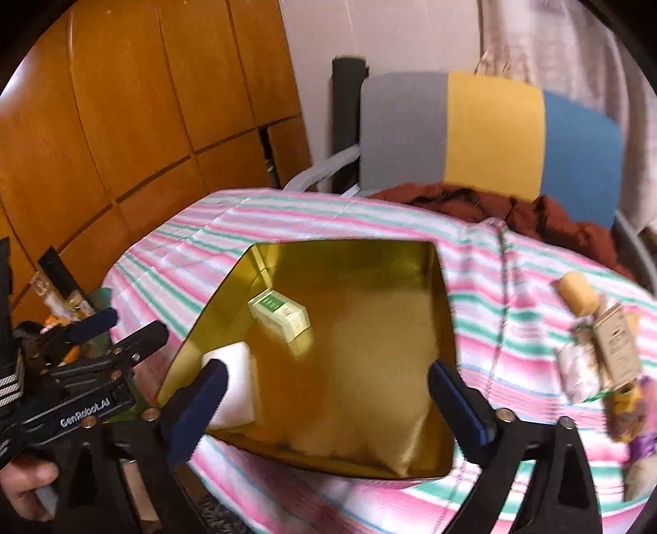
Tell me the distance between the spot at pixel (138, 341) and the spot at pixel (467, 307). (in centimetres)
approx 32.8 centimetres

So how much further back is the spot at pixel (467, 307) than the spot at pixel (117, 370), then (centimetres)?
by 18.6 centimetres

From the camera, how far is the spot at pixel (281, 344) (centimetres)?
Approximately 29.1 centimetres.

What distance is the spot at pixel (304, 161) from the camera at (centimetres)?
The spot at pixel (304, 161) sits about 141.6 centimetres away.

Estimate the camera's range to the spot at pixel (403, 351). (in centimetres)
Roughly 25.7 centimetres from the viewpoint.

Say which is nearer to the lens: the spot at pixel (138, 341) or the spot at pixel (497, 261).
It's the spot at pixel (138, 341).

